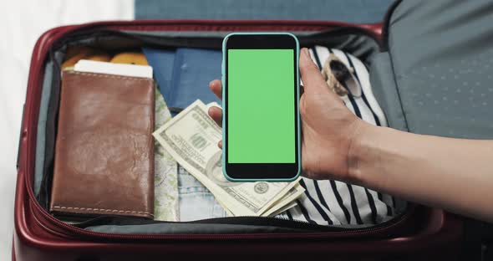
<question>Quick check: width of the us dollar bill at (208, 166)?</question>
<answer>About 54 mm</answer>
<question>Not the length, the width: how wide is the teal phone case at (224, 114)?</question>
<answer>About 73 mm</answer>
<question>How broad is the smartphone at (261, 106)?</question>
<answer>About 74 mm</answer>
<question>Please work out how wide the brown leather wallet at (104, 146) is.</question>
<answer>About 101 mm</answer>
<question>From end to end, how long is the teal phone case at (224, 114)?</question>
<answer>About 143 mm</answer>
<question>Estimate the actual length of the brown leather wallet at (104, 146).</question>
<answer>About 148 mm</answer>
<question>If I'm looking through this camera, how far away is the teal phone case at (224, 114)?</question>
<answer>About 789 mm</answer>
